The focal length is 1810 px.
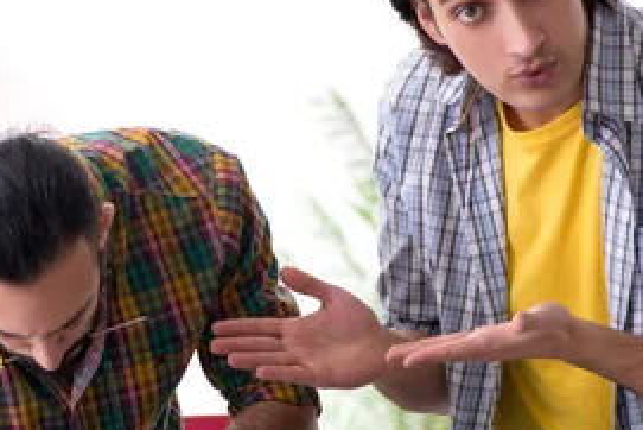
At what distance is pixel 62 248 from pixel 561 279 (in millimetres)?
612

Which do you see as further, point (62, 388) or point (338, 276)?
point (338, 276)

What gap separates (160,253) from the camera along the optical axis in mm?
2104

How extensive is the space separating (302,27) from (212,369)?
3004mm

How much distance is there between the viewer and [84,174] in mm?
1848

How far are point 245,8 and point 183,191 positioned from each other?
306 cm

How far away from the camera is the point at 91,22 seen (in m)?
5.16

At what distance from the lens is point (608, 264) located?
2008mm

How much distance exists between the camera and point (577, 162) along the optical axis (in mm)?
2072

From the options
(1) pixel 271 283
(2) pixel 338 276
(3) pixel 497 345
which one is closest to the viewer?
(3) pixel 497 345

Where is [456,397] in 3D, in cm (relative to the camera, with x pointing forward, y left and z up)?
(211, -16, -21)

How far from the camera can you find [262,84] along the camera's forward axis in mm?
5160

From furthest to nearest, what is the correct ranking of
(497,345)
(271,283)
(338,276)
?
(338,276) → (271,283) → (497,345)

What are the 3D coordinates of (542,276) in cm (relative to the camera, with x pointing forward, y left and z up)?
(209, -25, -7)

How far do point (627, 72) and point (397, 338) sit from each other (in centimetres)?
39

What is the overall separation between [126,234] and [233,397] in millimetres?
286

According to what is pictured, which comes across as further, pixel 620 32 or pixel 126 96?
pixel 126 96

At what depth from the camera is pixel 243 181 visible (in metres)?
2.20

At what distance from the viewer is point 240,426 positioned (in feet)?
7.12

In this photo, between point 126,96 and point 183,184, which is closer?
point 183,184

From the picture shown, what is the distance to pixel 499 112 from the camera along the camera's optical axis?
2.15m

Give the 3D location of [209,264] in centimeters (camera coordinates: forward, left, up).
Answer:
(215, 13, -6)

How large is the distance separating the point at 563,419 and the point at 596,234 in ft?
0.71
